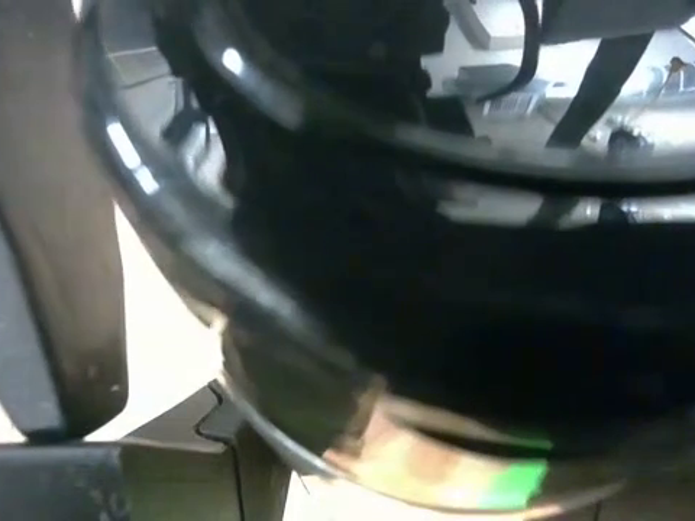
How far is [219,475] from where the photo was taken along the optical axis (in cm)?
5.3

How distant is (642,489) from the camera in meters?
0.05

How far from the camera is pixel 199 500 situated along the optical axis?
0.155ft

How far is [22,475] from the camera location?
35 millimetres

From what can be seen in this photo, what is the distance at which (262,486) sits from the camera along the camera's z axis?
0.07 meters

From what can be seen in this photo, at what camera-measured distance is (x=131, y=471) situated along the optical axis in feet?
0.12

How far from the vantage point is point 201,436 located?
2.29 inches

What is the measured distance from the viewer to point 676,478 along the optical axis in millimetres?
49

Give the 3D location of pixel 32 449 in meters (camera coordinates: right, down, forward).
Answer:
(-0.024, 0.014, 0.035)

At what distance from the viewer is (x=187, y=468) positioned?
4.5cm

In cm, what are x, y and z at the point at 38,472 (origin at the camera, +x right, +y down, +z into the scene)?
(-2.3, 1.6, 3.5)

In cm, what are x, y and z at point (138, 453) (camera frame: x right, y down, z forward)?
(-1.6, 1.5, 3.6)
